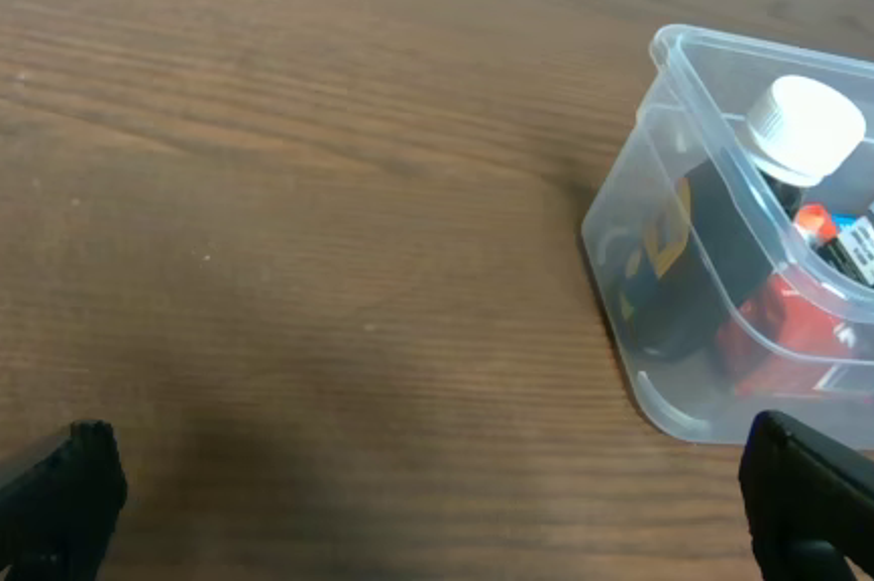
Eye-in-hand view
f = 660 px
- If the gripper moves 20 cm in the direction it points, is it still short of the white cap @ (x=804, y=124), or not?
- No
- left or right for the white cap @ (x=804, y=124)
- Right
